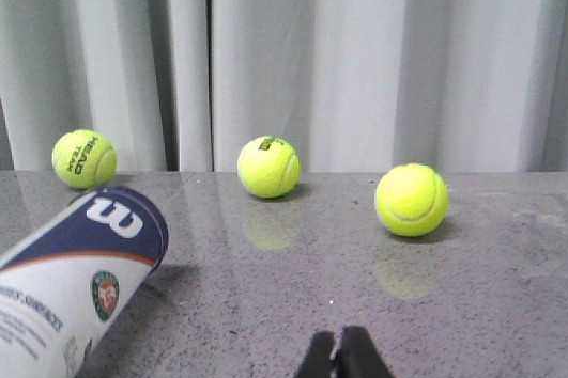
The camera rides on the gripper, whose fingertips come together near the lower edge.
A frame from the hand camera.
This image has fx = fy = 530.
Ignoring sideways offset, the can seen at (65, 312) is ahead of the fingertips along the tool axis by 146 mm.
To grasp the can seen at (65, 312), the jaws have to slide left.
